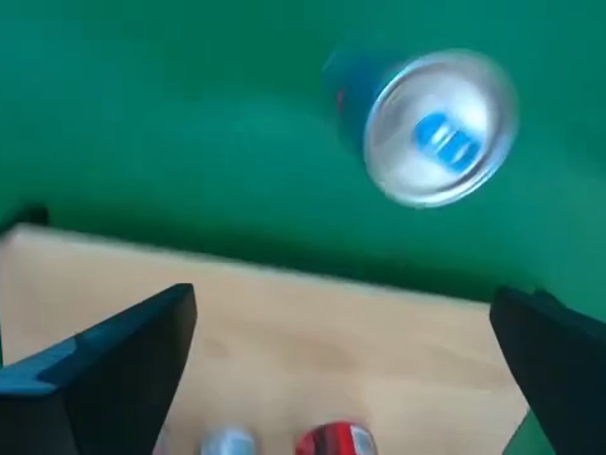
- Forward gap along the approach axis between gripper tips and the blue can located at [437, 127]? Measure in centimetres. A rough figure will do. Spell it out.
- five centimetres
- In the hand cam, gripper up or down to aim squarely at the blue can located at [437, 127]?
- up
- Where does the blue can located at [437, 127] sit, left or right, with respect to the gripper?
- right
